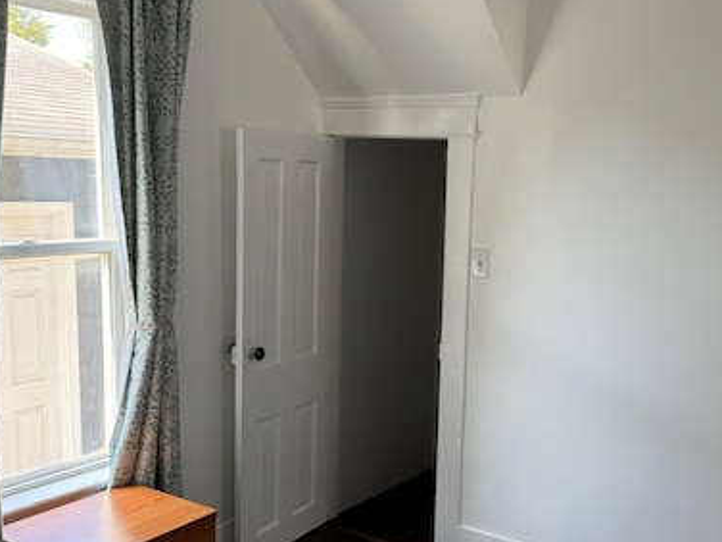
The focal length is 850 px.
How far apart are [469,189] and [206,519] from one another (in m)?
1.64

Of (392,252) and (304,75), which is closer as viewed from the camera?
(304,75)

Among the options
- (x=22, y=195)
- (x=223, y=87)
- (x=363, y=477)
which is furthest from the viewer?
(x=363, y=477)

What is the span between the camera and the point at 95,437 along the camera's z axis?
10.1ft

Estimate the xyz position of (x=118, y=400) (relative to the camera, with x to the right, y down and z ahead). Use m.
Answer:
(-0.87, 0.47, 3.08)

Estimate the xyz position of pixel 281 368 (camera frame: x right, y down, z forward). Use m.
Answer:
(-0.34, 0.42, 3.65)

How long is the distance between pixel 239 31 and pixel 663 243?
5.91 feet

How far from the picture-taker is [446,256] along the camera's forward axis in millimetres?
3556

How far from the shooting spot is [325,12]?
11.1 ft

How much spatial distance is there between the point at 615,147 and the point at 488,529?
5.36 feet

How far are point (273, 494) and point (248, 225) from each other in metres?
1.19

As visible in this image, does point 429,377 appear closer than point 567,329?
No

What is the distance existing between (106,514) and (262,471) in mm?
925

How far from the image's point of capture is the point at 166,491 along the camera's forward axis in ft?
10.1

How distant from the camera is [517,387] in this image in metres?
3.39

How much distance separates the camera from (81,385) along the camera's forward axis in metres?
3.01

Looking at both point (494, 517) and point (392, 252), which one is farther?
point (392, 252)

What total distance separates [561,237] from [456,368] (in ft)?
2.38

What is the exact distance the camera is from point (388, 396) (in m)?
4.51

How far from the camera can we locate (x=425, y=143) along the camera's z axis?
457 centimetres

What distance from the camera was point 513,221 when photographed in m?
3.35

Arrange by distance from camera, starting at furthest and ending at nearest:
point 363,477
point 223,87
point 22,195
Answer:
point 363,477, point 223,87, point 22,195

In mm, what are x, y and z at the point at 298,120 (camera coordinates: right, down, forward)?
(-266, -647, 3747)
